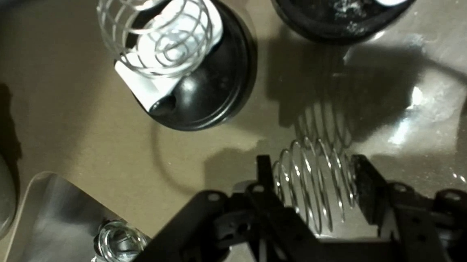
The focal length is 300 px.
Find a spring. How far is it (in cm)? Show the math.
Position in the image: (303, 178)
Opposite edges: (283, 149), (344, 206)
Span in pixels = √((344 − 283)² + (206 − 149)²) = 83 px
Physical span ≈ 5.8 cm
Depth = focal length × physical span / span in pixels = 300 × 5.8 / 83 = 21.0 cm
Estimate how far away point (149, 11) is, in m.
0.170
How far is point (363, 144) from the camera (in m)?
0.202
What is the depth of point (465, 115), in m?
0.184
